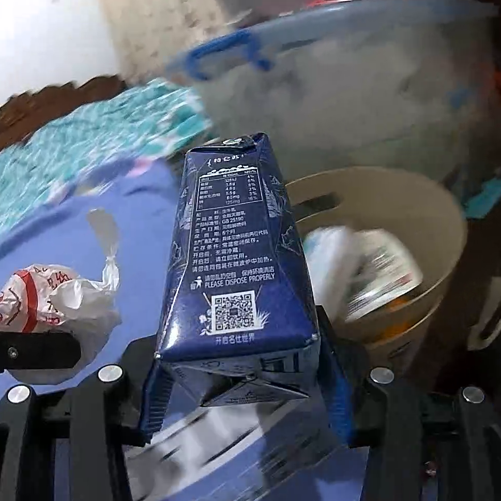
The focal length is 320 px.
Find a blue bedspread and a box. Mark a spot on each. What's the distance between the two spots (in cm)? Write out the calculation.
Blue bedspread: at (252, 491), depth ≈ 10.5 cm
Box: at (238, 337), depth ≈ 7.8 cm
Offset in the image plane ≈ 8.3 cm
Depth offset = 10.5 − 7.8 = 2.7 cm
Total distance = √(offset in the image plane² + depth offset²) = √(8.3² + 2.7²) = 8.7 cm
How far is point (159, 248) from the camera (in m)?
0.295
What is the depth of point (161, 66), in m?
1.778
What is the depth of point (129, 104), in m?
1.814
